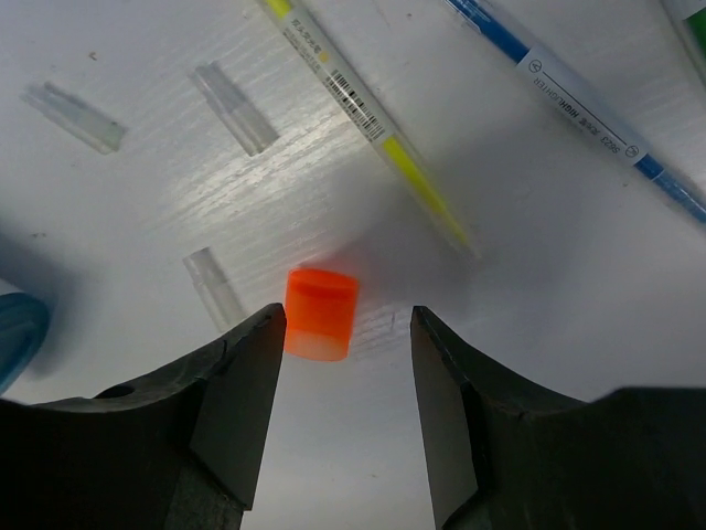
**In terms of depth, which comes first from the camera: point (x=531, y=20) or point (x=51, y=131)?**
Point (x=531, y=20)

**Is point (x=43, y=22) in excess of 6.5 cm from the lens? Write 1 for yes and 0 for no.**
1

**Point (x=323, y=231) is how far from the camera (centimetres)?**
16 cm

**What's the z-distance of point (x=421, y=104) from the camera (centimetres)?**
14 cm

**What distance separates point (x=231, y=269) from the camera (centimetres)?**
17 cm

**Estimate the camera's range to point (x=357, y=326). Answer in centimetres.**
17 cm

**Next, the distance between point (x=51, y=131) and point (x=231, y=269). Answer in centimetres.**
8 cm

